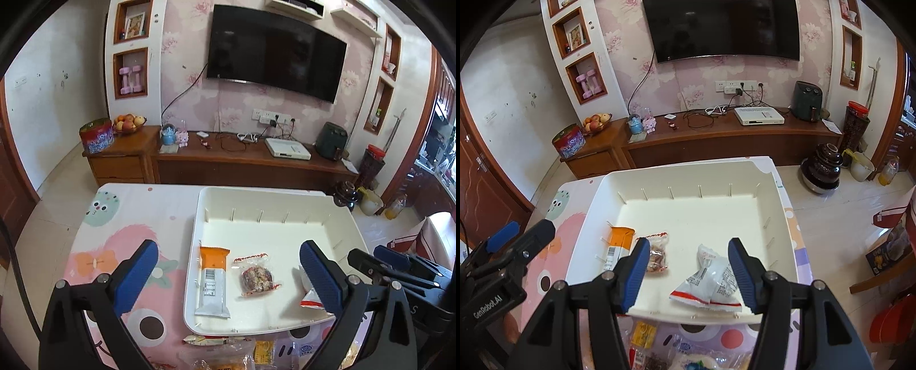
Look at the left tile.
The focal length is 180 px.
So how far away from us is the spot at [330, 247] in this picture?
0.338 m, roughly.
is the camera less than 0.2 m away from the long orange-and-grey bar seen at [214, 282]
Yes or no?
no
